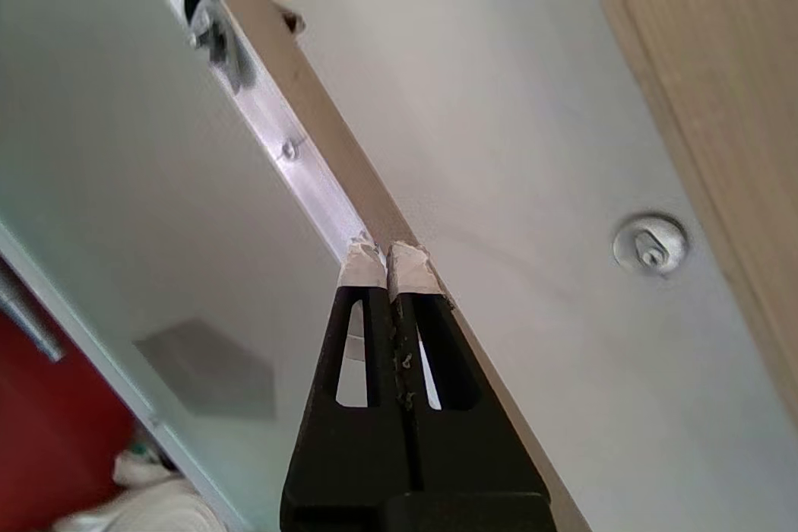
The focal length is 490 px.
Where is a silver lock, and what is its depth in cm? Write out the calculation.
Position in the image: (649, 240)
Endpoints: (644, 274), (657, 213)
Apparent span = sqrt((657 - 644)^2 + (274 - 213)^2) = 62 px
Real span: about 4.9 cm
Distance = focal length * real span / apparent span = 490 * 4.9 / 62 = 38.7 cm
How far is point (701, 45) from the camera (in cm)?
18.5
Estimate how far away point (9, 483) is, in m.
0.67
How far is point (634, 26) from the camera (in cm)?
19.2
